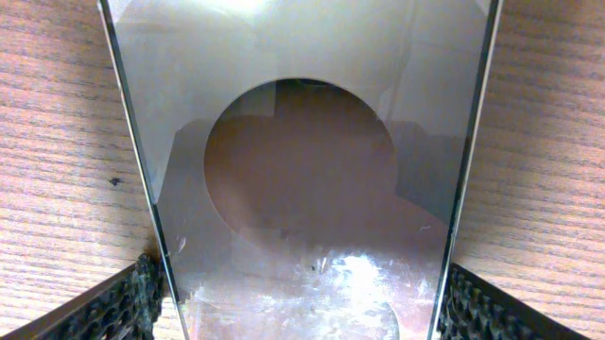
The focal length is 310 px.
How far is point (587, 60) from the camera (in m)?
0.071
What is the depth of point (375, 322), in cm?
9.5
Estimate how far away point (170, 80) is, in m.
0.069
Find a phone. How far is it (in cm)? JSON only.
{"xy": [303, 100], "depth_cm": 7.0}
